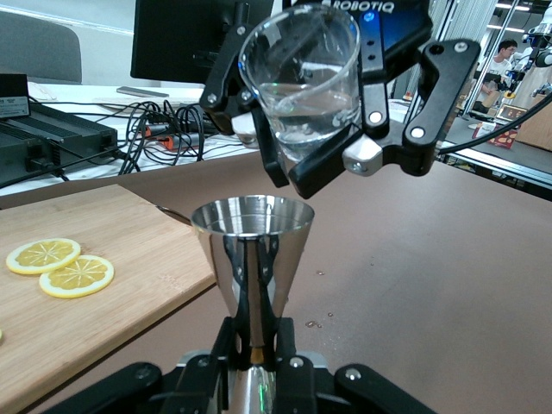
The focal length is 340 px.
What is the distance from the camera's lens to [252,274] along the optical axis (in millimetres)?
114

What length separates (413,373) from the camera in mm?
322

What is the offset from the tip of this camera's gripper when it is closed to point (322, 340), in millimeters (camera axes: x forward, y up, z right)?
(171, -69, 54)

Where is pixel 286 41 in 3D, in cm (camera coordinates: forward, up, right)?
(17.5, 8.9, 0.4)

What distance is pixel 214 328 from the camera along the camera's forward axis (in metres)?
0.319

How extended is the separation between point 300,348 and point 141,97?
106.6cm

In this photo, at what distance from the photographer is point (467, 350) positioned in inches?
14.42

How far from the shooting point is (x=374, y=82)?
188mm

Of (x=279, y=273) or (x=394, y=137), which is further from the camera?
(x=394, y=137)

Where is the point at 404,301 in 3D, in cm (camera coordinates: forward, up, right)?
(42.2, -11.5, 15.8)

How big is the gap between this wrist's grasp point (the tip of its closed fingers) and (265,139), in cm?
12.2

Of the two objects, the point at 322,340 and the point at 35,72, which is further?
the point at 35,72

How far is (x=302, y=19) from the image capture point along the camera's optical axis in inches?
6.68

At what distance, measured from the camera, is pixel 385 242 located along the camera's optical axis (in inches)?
21.88

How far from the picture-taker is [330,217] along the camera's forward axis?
0.596 metres

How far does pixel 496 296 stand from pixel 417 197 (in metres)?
0.358

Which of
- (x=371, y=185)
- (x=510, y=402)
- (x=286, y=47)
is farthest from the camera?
(x=371, y=185)

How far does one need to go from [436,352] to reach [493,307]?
0.532 ft

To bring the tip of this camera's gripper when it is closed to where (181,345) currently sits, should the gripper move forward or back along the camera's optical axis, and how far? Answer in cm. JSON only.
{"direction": "forward", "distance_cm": 12.9}

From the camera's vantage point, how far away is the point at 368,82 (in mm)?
189

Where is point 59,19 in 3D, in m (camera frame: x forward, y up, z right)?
(1.723, 0.993, -1.143)

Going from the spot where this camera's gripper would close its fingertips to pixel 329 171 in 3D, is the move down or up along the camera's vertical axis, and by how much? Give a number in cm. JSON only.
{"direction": "up", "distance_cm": 8.5}

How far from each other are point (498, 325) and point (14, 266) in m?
0.540

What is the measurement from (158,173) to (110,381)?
0.532m

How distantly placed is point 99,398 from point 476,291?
51.4 cm

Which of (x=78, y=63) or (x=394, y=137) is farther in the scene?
(x=78, y=63)

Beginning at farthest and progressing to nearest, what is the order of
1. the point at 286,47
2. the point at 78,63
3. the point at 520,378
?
the point at 78,63 → the point at 520,378 → the point at 286,47
